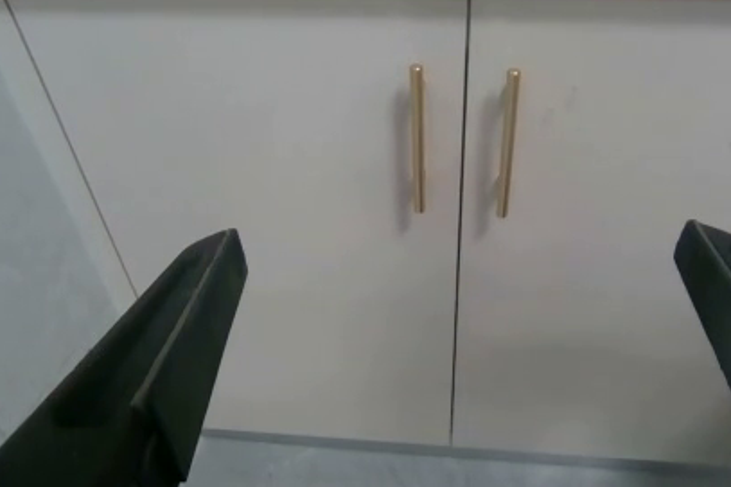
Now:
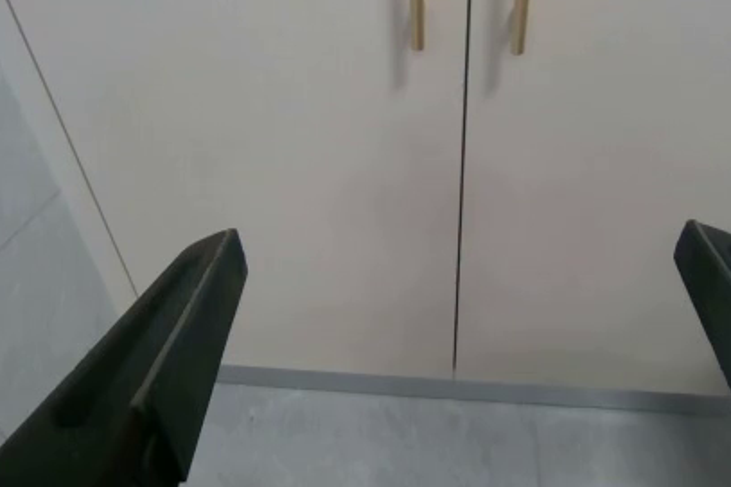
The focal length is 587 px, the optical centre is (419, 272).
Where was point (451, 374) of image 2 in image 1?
[448, 440]
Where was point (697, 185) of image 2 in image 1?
[657, 306]
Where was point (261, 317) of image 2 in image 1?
[281, 397]
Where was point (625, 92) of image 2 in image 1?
[593, 239]
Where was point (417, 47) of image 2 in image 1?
[419, 210]
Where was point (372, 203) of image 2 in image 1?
[380, 314]
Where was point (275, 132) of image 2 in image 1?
[297, 261]
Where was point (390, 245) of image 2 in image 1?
[395, 345]
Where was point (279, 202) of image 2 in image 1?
[299, 311]
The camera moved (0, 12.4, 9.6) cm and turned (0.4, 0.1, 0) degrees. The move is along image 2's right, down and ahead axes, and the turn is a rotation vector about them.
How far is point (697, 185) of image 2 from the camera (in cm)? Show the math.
In image 1: (657, 306)
Lens distortion: small
Corrected for the turn = (657, 306) rotated by (-0.4, -0.1, 0) degrees = (656, 310)
Disparity in y = 310 - 185 = 125 px
Pixels from centre = 310 - 272 = 38 px
Depth = (focal length × move down - pixels from centre × move ahead) / disparity = (587 × 12.4 - 38 × 9.6) / 125 = (7278.8 - 364.8) / 125 = 6914 / 125 = 55.3 cm
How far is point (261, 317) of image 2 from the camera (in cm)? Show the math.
In image 1: (281, 397)
Lens distortion: small
Corrected for the turn = (281, 397) rotated by (-0.4, -0.1, 0) degrees = (280, 401)
Disparity in y = 401 - 317 = 84 px
Pixels from centre = 401 - 272 = 129 px
Depth = (focal length × move down - pixels from centre × move ahead) / disparity = (587 × 12.4 - 129 × 9.6) / 84 = (7278.8 - 1238.4) / 84 = 6040.4 / 84 = 71.9 cm
